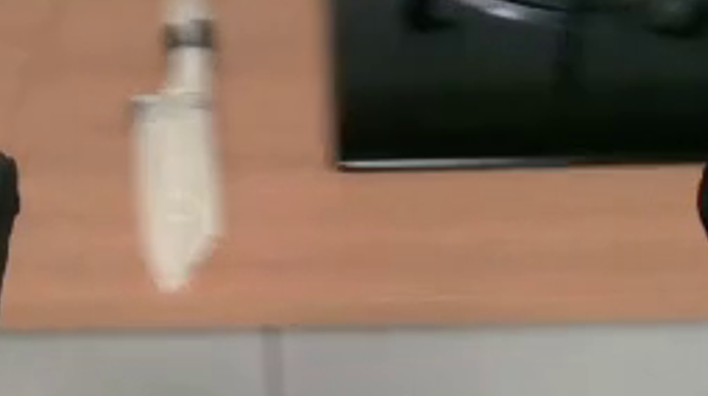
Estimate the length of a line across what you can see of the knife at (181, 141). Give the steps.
True size ~ 4.4 cm
Edge pixels: (134, 144), (212, 140)
Size in the image = sqrt((212 - 134)**2 + (144 - 140)**2) = 78 px
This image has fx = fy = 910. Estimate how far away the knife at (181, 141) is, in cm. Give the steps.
Depth = focal length * true size / size in the image = 910 * 4.4 / 78 = 51.3 cm
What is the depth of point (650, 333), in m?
0.443
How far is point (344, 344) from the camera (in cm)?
44.3
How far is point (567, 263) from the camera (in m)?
0.446
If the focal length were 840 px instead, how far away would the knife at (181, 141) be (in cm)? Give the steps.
Depth = focal length * true size / size in the image = 840 * 4.4 / 78 = 47.4 cm
